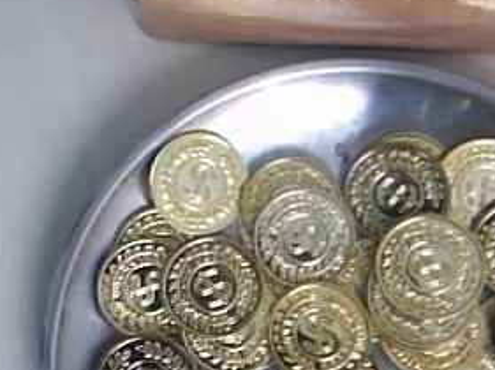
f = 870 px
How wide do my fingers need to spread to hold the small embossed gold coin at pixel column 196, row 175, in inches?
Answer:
1.2in
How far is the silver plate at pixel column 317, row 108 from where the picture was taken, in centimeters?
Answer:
29.7cm
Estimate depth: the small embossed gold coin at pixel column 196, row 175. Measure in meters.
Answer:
0.293m
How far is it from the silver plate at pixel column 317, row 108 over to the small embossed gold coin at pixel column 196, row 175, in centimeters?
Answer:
4.8cm
